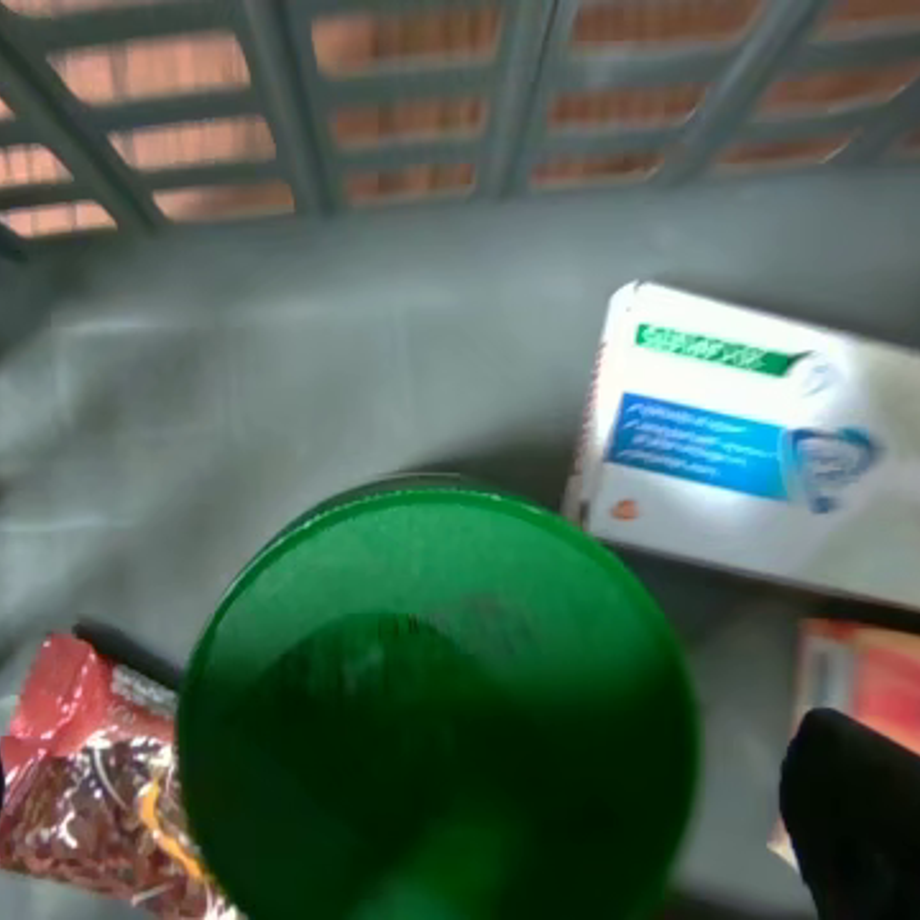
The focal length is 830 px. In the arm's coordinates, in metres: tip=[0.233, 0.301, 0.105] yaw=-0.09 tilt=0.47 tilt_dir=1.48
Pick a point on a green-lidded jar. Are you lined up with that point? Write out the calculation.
Green-lidded jar: at (438, 704)
Going straight down, the gripper lands at: (375, 740)
Error right in the picture ≈ 0.008 m
Error up in the picture ≈ 0.005 m
Picture right, in the arm's axes = (cos(yaw), sin(yaw)) = (cos(-0.09), sin(-0.09)) = (0.996, -0.090)
Picture up, in the arm's axes = (-sin(yaw), cos(yaw)) = (0.090, 0.996)
Move = error right × picture right + error up × picture up = 0.008 × (0.996, -0.090) + 0.005 × (0.090, 0.996) = (0.008, 0.004) m
Goal = tip + move = (0.233, 0.301) + (0.008, 0.004) = (0.241, 0.305) m
Length of the move = √(0.008² + 0.004²) = 0.009 m
Lined up (within 0.02 m)? 0.009 < 0.02, so yes
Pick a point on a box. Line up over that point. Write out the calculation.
Box: at (813, 458)
Going straight down, the gripper lands at: (375, 740)
Error right in the picture ≈ 0.082 m
Error up in the picture ≈ 0.036 m
Picture right, in the arm's axes = (cos(yaw), sin(yaw)) = (cos(-0.09), sin(-0.09)) = (0.996, -0.090)
Picture up, in the arm's axes = (-sin(yaw), cos(yaw)) = (0.090, 0.996)
Move = error right × picture right + error up × picture up = 0.082 × (0.996, -0.090) + 0.036 × (0.090, 0.996) = (0.085, 0.028) m
Goal = tip + move = (0.233, 0.301) + (0.085, 0.028) = (0.318, 0.329) m
Length of the move = √(0.085² + 0.028²) = 0.089 m
Lined up to begin with (within 0.02 m)? 0.089 ≥ 0.02, so no
